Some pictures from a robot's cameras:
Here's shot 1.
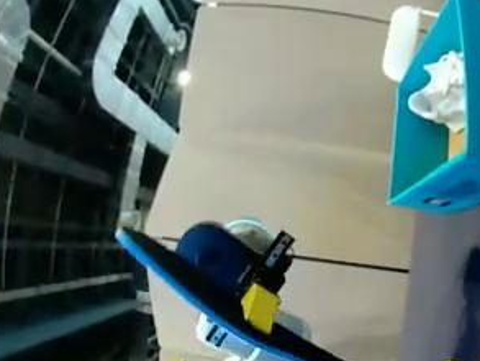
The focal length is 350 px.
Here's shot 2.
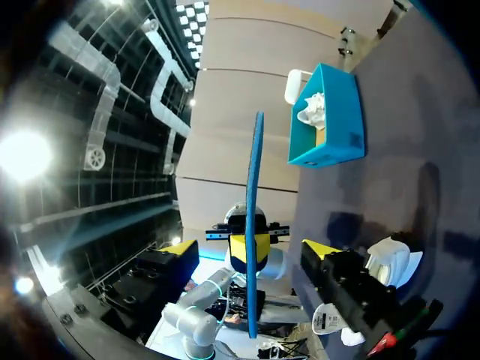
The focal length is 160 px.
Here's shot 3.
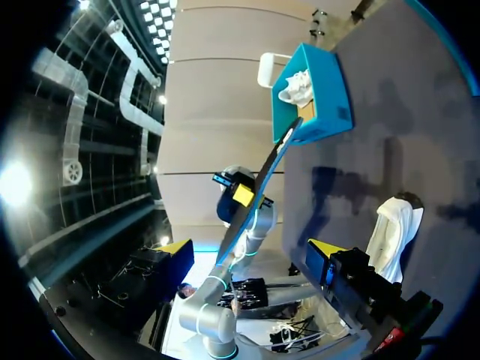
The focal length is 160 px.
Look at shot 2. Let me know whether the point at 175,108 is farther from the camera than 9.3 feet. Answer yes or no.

Yes

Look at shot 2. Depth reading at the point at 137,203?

13.3 feet

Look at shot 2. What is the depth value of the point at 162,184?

16.9 feet

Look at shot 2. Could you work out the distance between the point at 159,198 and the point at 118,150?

8.4 feet

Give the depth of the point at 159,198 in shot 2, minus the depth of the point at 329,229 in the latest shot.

15.0 feet

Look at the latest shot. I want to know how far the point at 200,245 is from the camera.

6.4 feet

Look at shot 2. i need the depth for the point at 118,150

9.6 feet

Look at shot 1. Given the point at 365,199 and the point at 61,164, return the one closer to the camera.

The point at 365,199

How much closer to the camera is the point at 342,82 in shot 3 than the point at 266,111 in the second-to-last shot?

4.6 feet

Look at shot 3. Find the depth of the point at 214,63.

4.7 feet

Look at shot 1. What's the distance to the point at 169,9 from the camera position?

17.5 feet

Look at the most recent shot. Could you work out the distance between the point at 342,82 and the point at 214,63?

5.6 feet

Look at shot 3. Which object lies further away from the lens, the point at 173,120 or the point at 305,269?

The point at 173,120

